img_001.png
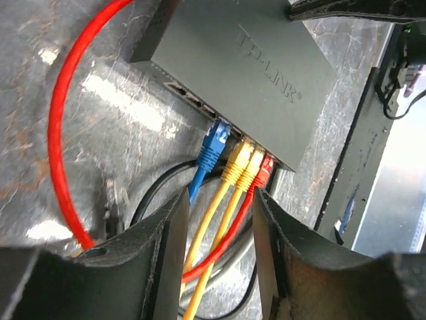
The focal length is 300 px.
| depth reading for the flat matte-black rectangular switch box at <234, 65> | 188mm |
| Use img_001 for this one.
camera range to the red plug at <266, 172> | 241mm |
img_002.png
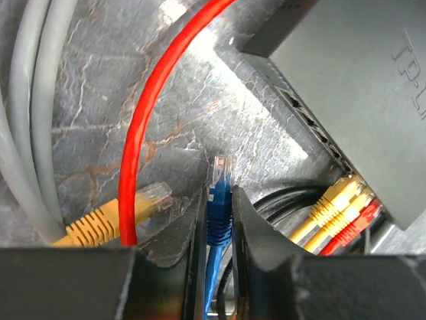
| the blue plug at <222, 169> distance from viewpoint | 141mm |
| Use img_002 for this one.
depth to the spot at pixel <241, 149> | 154mm |
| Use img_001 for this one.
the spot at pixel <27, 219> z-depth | 153mm |
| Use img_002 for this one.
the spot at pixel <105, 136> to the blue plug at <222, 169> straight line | 53mm |
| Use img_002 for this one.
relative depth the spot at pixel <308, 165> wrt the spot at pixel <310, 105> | 53mm |
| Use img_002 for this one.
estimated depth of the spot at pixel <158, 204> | 136mm |
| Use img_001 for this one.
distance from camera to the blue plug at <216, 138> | 199mm |
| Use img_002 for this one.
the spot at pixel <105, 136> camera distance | 126mm |
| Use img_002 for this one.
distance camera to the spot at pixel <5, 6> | 99mm |
